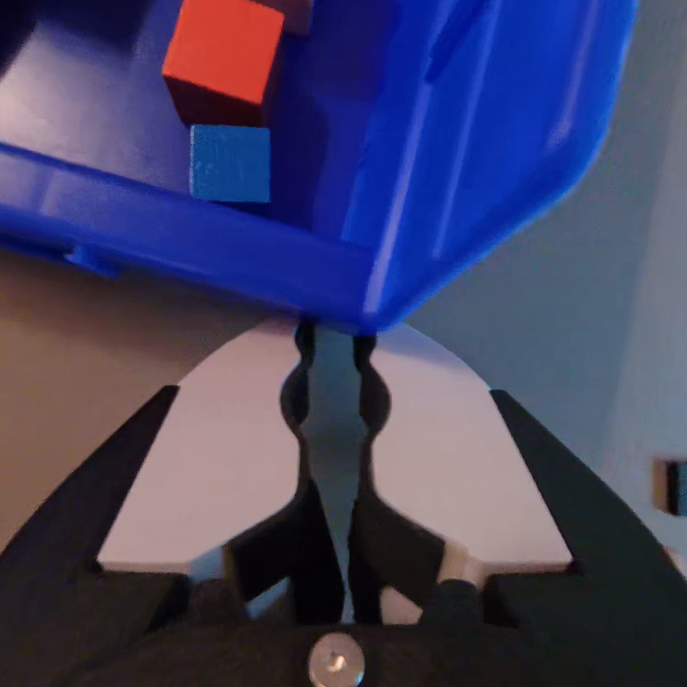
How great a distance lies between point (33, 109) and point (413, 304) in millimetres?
128

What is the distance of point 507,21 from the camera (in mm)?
75

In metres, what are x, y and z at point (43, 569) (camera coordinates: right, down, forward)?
(-0.040, 0.030, 0.062)

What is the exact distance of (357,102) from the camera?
14.6 cm

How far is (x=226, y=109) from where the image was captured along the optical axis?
0.407 feet

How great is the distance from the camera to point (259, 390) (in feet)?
0.308

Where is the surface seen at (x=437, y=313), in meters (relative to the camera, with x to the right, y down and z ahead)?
(0.030, -0.010, 0.153)

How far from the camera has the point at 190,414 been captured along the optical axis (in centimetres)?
8.8

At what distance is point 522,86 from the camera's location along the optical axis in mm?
66

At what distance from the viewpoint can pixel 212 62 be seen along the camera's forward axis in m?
0.116

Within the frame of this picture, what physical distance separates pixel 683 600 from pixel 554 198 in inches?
2.12

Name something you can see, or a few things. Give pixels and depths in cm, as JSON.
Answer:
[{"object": "blue bin", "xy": [201, 230], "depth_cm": 9.8}]

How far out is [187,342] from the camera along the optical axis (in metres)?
0.141
